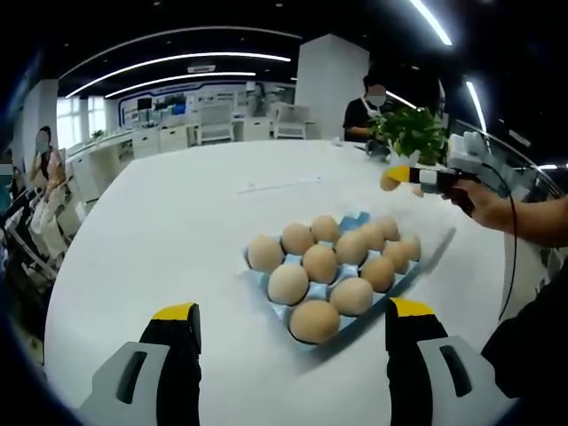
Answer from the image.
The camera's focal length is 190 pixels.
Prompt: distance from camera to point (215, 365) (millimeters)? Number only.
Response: 128

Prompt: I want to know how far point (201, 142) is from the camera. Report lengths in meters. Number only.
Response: 2.088

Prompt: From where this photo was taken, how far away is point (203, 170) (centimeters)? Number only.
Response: 53.8

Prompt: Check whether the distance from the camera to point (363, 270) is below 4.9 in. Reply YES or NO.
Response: NO

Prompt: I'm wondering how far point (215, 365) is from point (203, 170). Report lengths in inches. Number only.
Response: 21.2

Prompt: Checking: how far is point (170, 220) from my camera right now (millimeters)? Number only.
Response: 313

